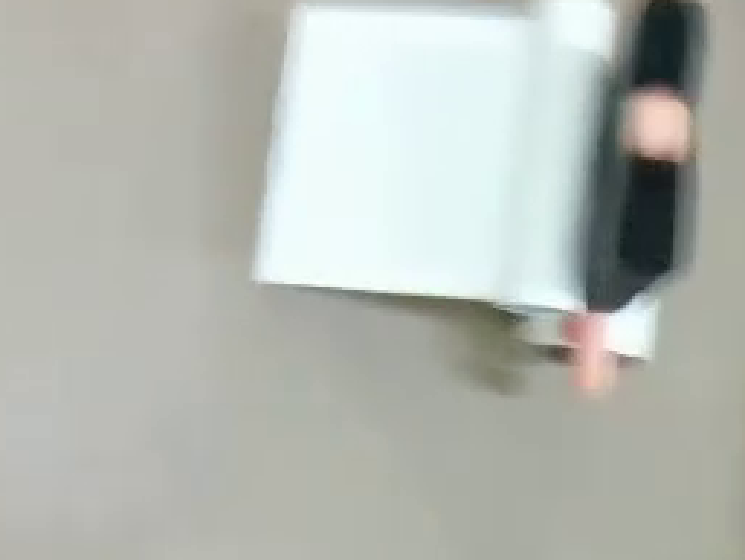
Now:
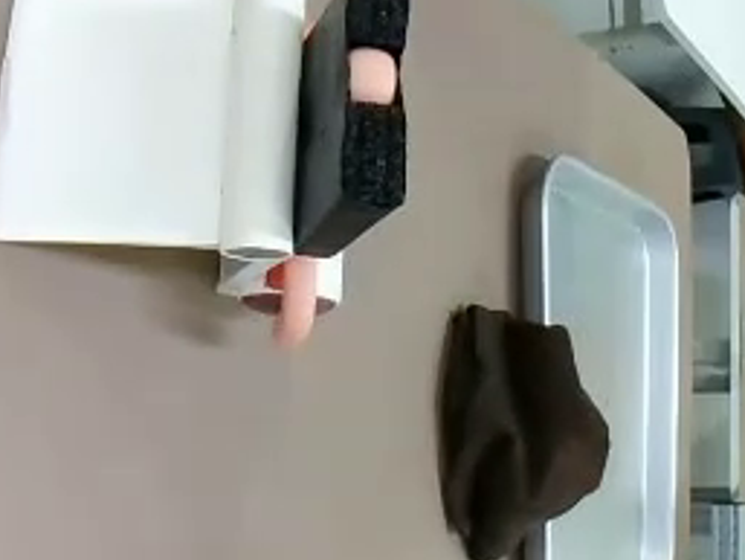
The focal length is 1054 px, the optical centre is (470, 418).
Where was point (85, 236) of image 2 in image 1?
[359, 281]
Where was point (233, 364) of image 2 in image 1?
[528, 415]
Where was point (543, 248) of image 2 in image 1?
out of view
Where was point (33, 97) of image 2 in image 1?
[311, 132]
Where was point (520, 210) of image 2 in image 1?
out of view
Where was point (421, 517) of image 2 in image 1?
out of view
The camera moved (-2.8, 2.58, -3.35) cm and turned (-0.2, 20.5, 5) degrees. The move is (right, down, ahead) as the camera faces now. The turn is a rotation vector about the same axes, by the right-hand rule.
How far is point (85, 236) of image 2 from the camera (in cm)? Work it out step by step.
Match in image 1: (359, 281)
Lens distortion: too large to triangulate
Depth ≈ 35.5 cm
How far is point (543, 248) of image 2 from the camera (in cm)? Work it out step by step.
Match in image 1: out of view, so can't triangulate
Depth ≈ 71.5 cm
